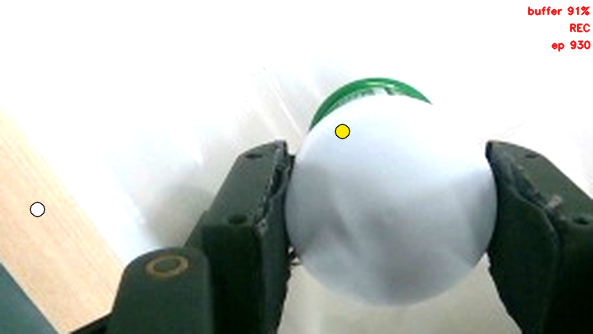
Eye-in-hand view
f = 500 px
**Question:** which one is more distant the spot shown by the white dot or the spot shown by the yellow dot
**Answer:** The spot shown by the white dot

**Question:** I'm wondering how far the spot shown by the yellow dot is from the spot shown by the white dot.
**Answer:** 18.3 centimeters

